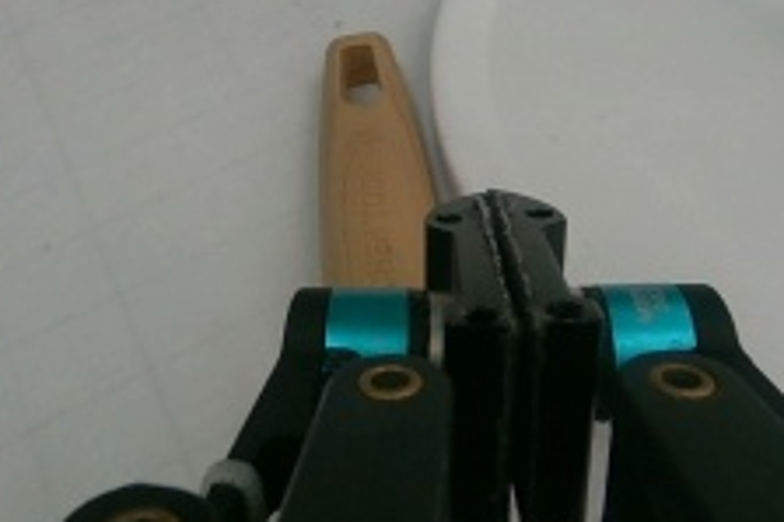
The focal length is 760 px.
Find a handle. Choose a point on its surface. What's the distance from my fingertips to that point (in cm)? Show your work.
Where the fingertips would meet: at (468, 288), depth: about 11.2 cm
Handle: at (376, 197), depth: about 14.8 cm
Ahead = object depth - fingertip depth = 14.8 - 11.2 = 3.6 cm
Right of the fingertips: about -1.5 cm
Down from the fingertips: about -1.5 cm
Distance = sqrt(ahead^2 + right^2 + down^2) = sqrt(3.6^2 + (-1.5)^2 + (-1.5)^2) = 4.2 cm
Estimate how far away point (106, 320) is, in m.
0.159
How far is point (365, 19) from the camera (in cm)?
20.1
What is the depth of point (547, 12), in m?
0.189
